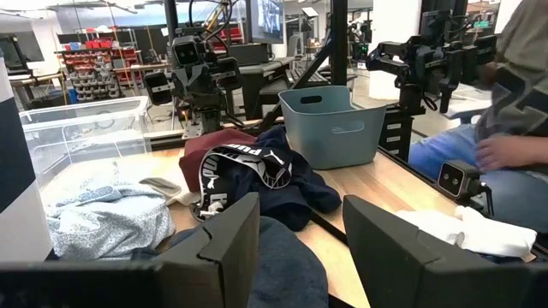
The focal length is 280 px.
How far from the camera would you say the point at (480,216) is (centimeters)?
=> ~37.1 cm
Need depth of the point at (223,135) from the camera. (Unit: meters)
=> ~0.524 m
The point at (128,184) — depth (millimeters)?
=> ~422 mm
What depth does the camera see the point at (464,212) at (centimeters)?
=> ~38.3 cm
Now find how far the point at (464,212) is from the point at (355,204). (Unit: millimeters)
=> ~378 mm
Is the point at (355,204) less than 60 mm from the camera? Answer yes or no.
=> no
